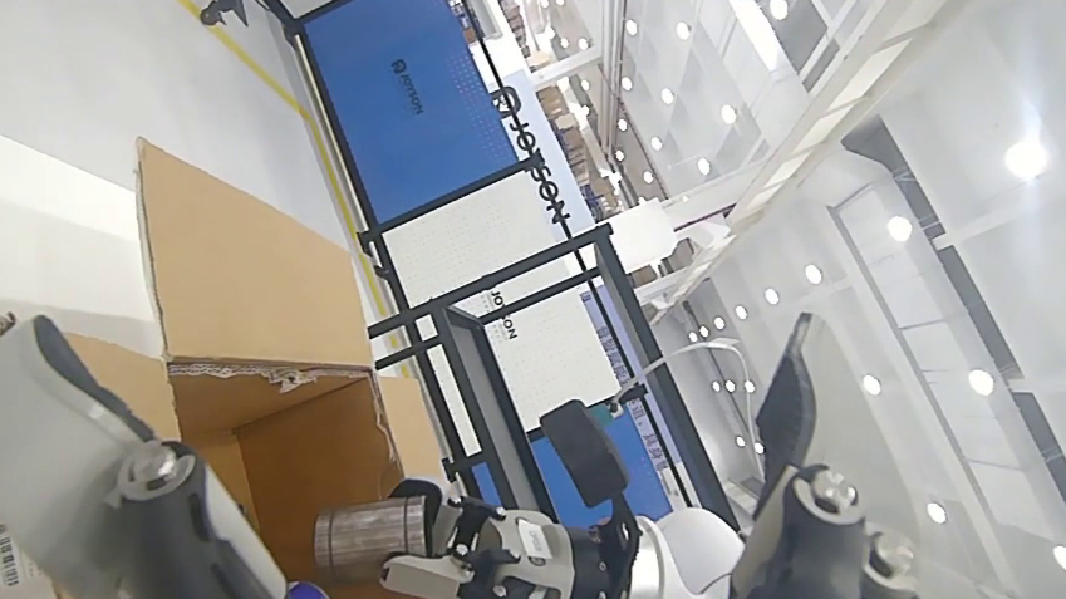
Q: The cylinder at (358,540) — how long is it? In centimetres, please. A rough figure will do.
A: 7 cm or so.
